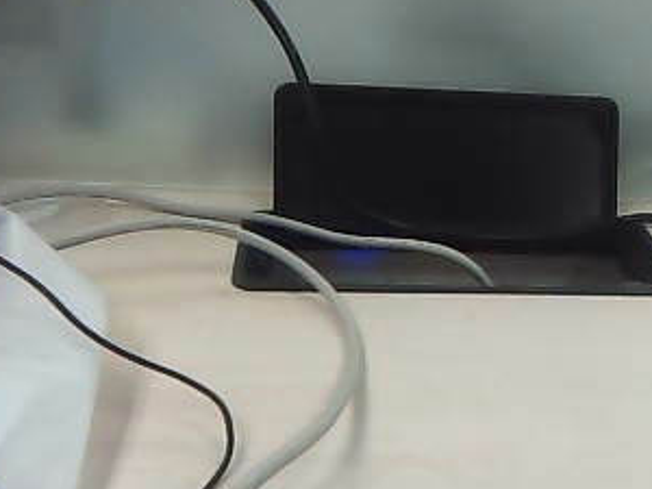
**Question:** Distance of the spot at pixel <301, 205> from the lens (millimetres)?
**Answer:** Maybe 631 millimetres.

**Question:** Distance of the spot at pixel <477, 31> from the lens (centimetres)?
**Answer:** It's roughly 63.8 centimetres from the lens.

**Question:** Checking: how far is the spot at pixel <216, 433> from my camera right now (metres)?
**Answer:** About 0.424 metres from the camera.

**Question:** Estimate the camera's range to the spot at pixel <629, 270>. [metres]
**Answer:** Approximately 0.576 metres.

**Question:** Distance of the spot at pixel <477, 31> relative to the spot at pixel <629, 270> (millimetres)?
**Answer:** roughly 186 millimetres

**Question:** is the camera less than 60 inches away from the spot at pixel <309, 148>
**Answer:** yes

